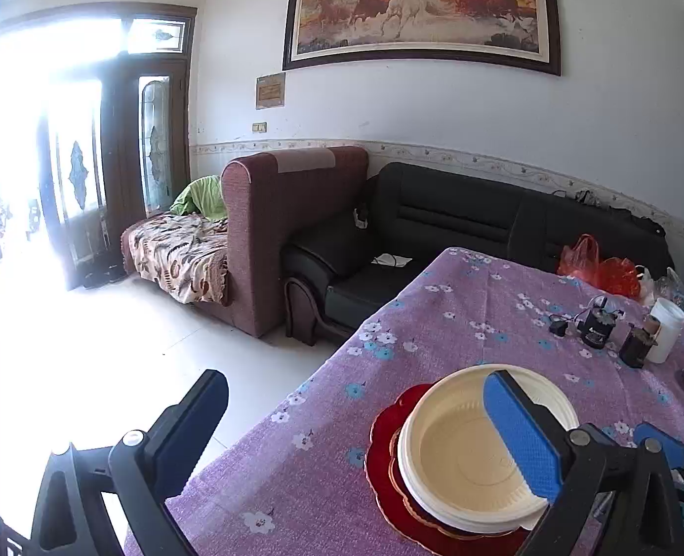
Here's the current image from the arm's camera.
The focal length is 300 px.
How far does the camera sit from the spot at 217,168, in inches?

Roughly 106.6in from the viewpoint.

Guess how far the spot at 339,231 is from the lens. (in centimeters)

I'd estimate 152.9cm.

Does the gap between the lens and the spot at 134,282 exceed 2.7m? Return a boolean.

false

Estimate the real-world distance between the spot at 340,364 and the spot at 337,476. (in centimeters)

Roughly 15.5cm.

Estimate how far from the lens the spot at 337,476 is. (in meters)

Its depth is about 0.235m.

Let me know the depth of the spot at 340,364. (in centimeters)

Looks like 37.2cm.

